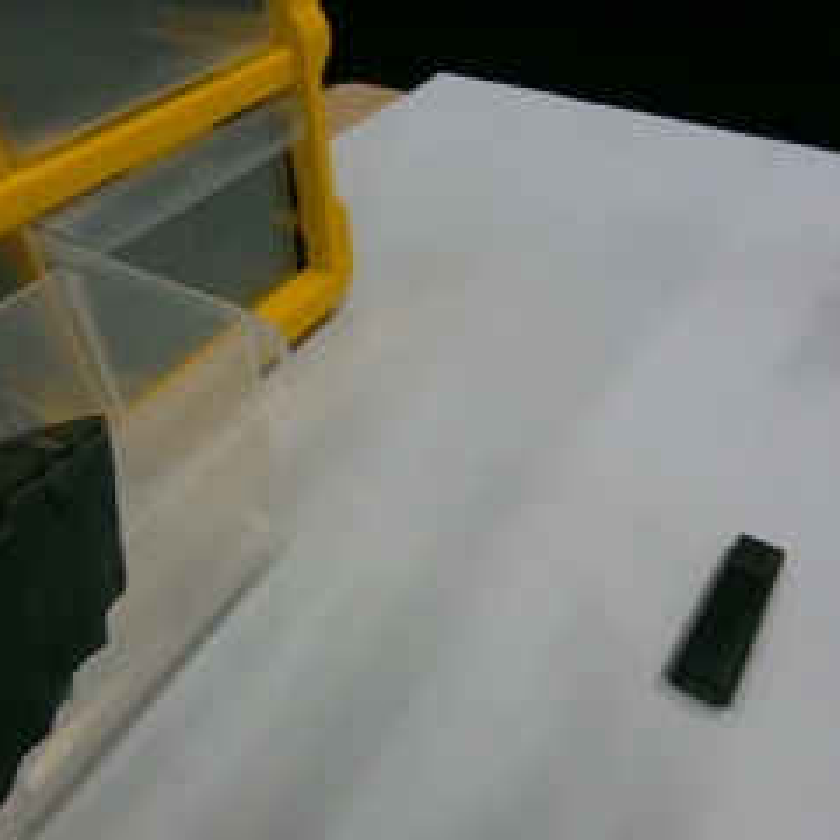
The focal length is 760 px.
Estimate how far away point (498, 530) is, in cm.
26.7
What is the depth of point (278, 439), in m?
0.301
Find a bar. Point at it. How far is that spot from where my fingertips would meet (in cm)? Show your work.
Where the fingertips would meet: pixel (488, 471), depth ~ 11.4 cm
Bar: pixel (729, 621), depth ~ 23.0 cm
Forward = object depth - fingertip depth = 23.0 - 11.4 = 11.6 cm
Right of the fingertips ~ 8.3 cm
Down from the fingertips ~ 5.3 cm
Straight-line distance = sqrt(forward**2 + right**2 + down**2) = sqrt(11.6**2 + 8.3**2 + 5.3**2) = 15.2 cm
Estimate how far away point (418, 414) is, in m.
0.310
